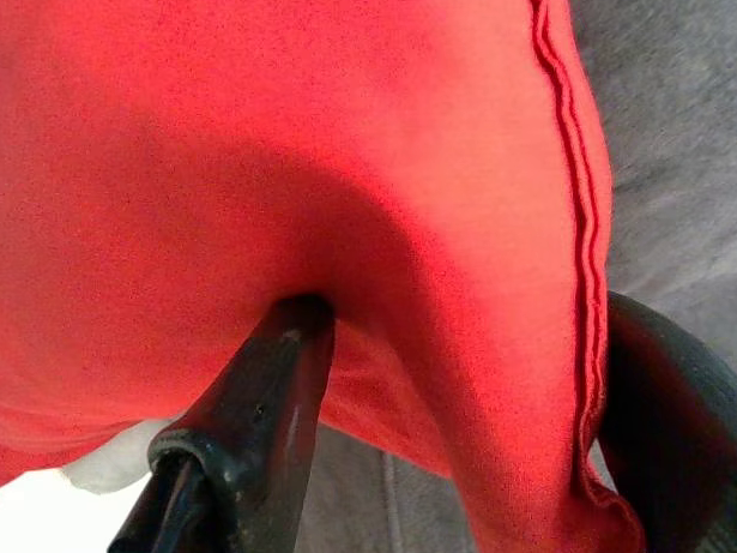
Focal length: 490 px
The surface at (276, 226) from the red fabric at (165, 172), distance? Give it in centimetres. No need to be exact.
2 centimetres
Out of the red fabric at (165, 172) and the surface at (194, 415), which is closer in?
the surface at (194, 415)
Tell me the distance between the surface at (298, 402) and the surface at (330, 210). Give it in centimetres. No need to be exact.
3 centimetres
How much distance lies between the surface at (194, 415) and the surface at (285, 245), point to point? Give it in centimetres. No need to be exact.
3 centimetres
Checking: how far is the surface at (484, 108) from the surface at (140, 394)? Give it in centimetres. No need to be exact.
11 centimetres
